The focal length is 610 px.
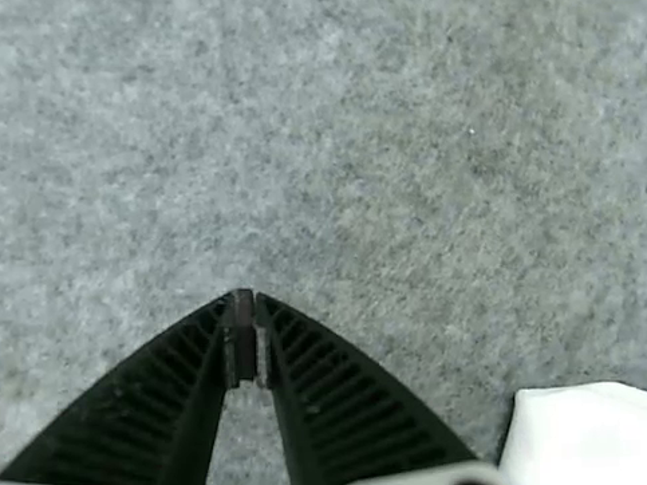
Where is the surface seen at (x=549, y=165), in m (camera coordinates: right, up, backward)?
(0.054, 0.019, -0.151)

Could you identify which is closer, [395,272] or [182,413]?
[182,413]

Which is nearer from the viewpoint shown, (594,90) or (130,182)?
(130,182)

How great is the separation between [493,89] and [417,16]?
2.5cm

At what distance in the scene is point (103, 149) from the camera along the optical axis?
0.12 metres

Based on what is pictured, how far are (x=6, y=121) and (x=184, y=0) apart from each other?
0.143ft

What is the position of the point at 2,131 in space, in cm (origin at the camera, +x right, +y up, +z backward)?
(-6.5, 2.2, -11.8)

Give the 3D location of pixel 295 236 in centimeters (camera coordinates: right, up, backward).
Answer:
(-0.6, 0.1, -13.7)

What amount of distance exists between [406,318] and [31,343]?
0.08 meters

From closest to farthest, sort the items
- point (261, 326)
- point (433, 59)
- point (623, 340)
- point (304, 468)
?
point (304, 468) < point (261, 326) < point (433, 59) < point (623, 340)

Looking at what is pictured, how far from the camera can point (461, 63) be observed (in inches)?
5.56

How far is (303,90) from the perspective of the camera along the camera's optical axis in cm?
13.2

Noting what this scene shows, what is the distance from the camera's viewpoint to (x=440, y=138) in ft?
0.47

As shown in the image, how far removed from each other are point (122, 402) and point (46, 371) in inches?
1.79

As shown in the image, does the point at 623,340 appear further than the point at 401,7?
Yes

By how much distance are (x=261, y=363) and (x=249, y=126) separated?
0.164 feet

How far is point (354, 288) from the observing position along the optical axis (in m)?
0.14

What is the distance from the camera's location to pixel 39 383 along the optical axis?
0.422ft

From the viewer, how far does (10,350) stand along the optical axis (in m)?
0.13

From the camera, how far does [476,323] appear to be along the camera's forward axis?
0.15m

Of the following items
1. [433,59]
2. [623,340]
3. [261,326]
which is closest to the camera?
[261,326]

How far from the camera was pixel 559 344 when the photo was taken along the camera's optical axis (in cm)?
15.9

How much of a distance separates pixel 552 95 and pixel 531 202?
2.6 cm
